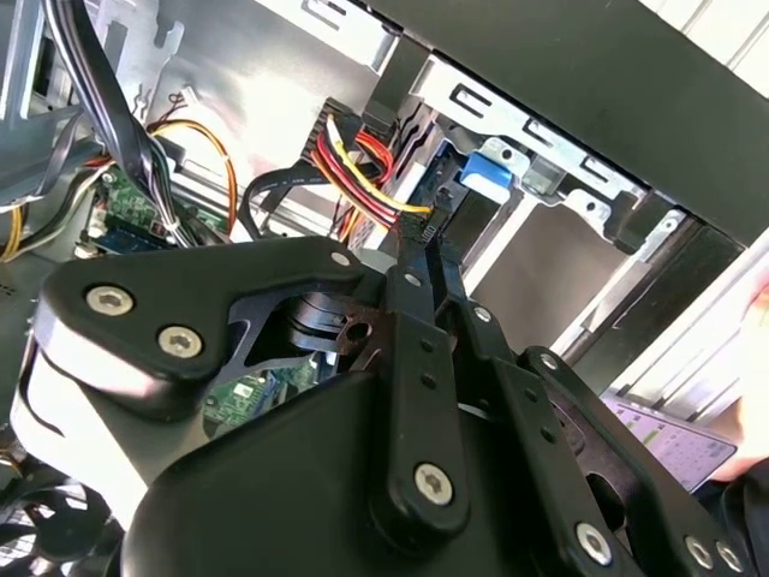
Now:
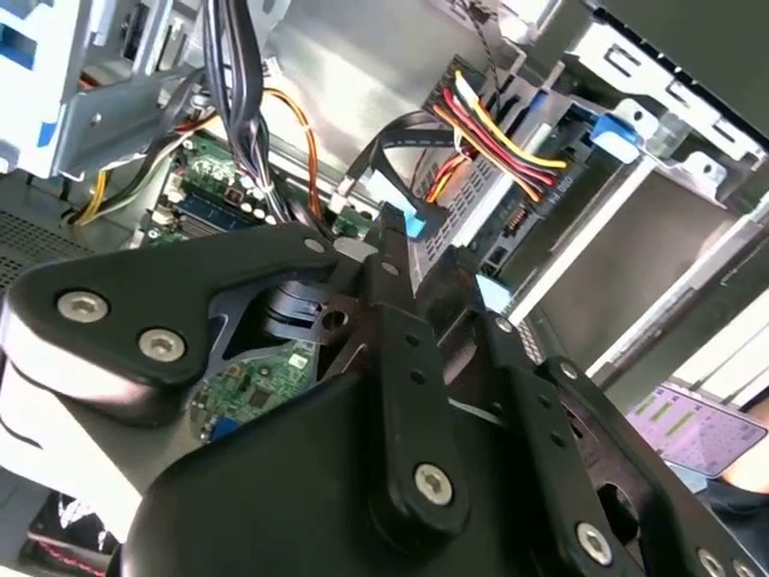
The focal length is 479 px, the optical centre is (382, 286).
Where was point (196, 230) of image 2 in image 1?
hidden
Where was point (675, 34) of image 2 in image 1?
[520, 73]
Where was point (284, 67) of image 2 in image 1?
[201, 97]
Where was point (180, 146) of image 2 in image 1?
[99, 179]
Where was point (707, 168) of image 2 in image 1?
[590, 206]
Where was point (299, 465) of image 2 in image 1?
on the gripper
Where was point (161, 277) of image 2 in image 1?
on the gripper
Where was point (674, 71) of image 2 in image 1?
[527, 111]
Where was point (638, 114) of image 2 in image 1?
[507, 153]
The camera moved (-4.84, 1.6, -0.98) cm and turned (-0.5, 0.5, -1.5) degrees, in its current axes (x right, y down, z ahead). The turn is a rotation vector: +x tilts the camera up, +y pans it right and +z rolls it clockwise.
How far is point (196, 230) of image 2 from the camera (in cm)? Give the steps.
In image 1: hidden, so can't triangulate
Estimated depth ≈ 32.2 cm
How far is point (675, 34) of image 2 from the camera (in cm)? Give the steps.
In image 1: (520, 73)
Lens distortion: small
Without the rotation = (520, 73) rotated by (0.5, -0.5, 1.5) degrees = (522, 72)
Shift in x = 522 - 675 = -153 px
Pixels from centre = 522 - 382 = 140 px
Depth = (focal length · move right - pixels from centre · move ahead) / shift = (479 · (-4.84) - 140 · (-0.98)) / (-153) = (-2318.36 - (-137.2)) / (-153) = -2181.16 / (-153) = 14.3 cm
